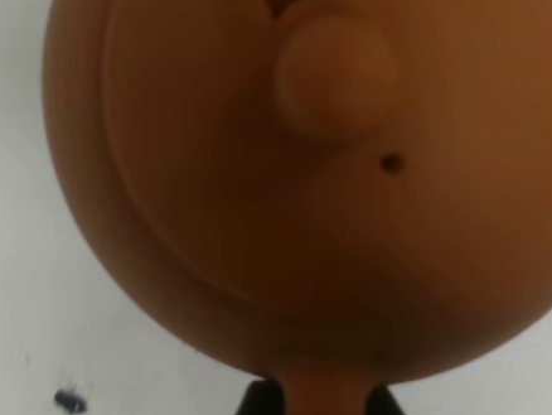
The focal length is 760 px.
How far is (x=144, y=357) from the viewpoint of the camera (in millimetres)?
230

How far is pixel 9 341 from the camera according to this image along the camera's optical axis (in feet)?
0.78

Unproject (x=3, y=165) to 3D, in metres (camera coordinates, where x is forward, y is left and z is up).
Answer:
(0.238, 0.083, 0.013)

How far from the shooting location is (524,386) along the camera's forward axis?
22.7 cm

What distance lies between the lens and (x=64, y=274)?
23.4 cm

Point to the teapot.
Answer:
(350,130)

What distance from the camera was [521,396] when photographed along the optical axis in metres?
0.23

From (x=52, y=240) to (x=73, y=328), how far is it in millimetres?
27

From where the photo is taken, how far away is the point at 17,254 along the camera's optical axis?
0.778 feet

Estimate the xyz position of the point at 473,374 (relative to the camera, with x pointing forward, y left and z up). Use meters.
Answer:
(0.230, -0.060, -0.050)

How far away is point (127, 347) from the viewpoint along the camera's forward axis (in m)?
0.23

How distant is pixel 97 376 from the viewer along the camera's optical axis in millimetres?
232
